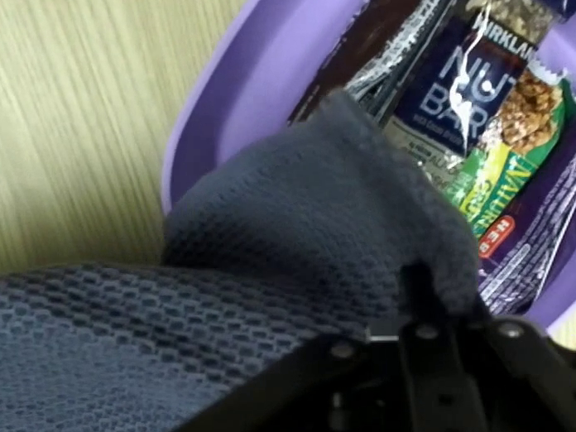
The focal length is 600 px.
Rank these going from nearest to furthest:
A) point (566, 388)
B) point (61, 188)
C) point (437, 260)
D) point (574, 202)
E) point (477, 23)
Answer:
1. point (566, 388)
2. point (437, 260)
3. point (477, 23)
4. point (574, 202)
5. point (61, 188)

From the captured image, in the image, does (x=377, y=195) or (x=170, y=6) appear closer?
(x=377, y=195)

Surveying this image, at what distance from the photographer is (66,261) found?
0.29 m

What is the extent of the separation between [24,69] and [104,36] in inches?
1.45

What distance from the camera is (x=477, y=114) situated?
21.4 centimetres

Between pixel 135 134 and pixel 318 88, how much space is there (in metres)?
0.09

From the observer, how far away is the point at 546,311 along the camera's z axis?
25.6cm

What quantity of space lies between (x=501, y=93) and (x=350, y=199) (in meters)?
0.08

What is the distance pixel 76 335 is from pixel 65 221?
112 millimetres

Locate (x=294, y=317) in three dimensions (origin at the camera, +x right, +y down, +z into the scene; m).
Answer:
(0.002, 0.029, 0.170)

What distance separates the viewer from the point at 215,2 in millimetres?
247

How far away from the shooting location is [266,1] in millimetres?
231

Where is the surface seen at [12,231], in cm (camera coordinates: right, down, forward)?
(-12.4, 0.7, 28.2)

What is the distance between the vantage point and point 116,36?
0.25 metres

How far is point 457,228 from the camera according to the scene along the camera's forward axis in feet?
0.52

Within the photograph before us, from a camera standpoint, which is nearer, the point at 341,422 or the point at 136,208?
the point at 341,422

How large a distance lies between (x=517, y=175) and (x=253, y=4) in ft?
0.39

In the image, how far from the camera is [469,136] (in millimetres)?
217

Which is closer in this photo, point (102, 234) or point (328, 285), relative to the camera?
point (328, 285)

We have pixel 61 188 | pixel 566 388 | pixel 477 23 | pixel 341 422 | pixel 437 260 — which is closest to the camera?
pixel 566 388

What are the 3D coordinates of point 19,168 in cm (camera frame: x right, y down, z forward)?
(-11.7, -2.0, 27.2)

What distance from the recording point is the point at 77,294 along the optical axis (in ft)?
0.59

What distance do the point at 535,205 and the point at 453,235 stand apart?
0.10 metres
